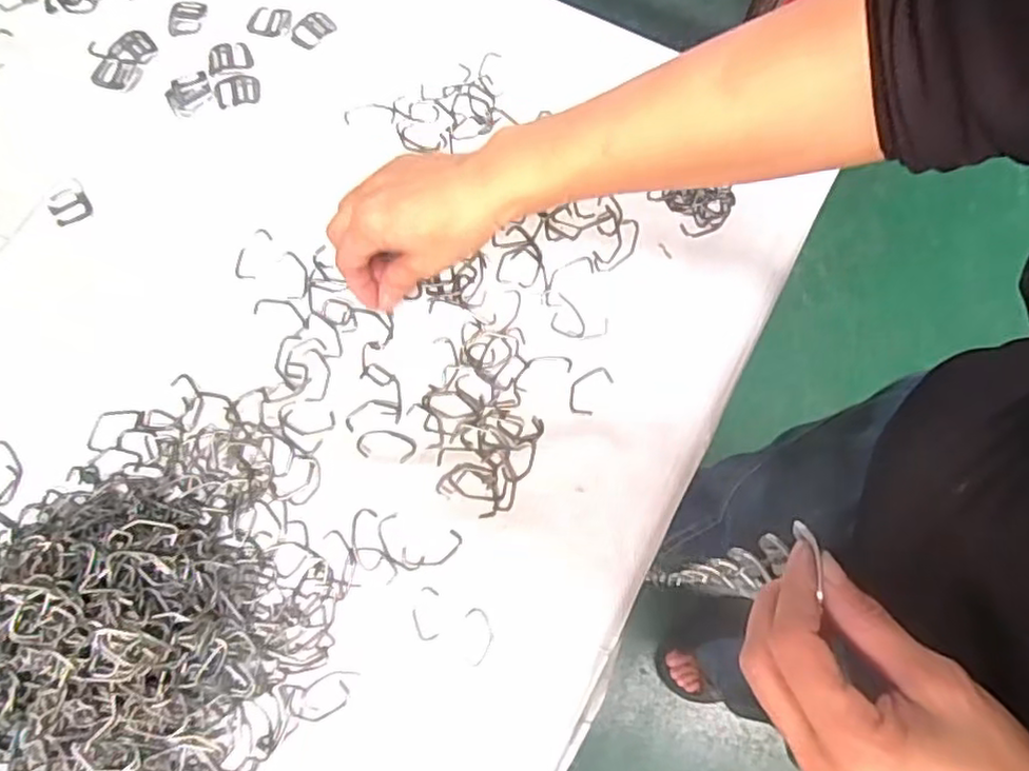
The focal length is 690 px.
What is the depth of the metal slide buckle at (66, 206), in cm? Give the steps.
Edge pixels: (49, 212), (87, 193)
Physical span ≈ 3.0 cm
Apparent span = √((87 − 49)² + (212 − 193)²) = 42 px
Distance = focal length × physical span ÷ apparent span = 690 × 3.0 ÷ 42 = 49.3 cm
